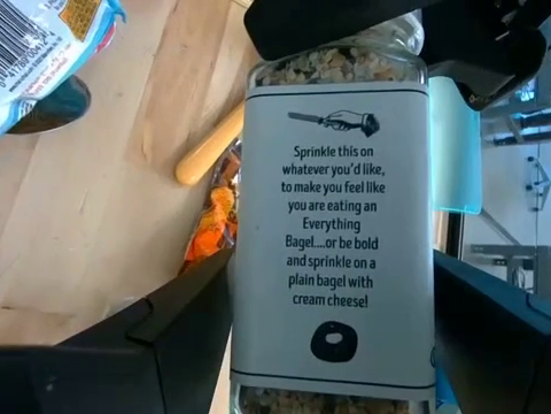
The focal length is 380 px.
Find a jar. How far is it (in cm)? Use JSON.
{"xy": [372, 59], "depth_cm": 8.4}
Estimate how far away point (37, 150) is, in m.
0.196
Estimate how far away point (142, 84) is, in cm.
24.0
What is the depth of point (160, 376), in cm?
6.0
